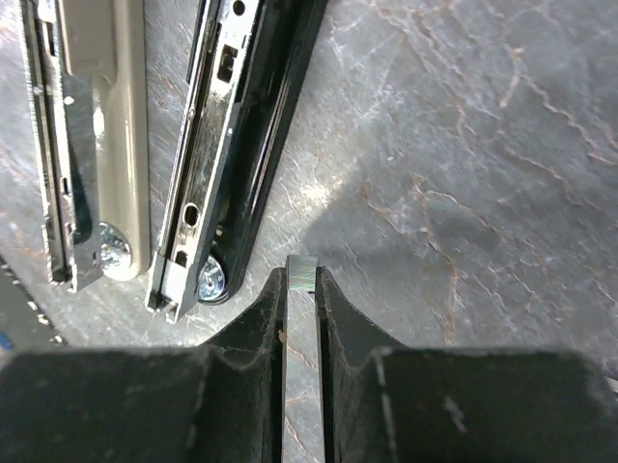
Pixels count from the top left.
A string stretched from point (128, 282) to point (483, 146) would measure seven inches.
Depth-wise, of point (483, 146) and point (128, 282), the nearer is point (483, 146).
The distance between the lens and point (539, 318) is six inches.
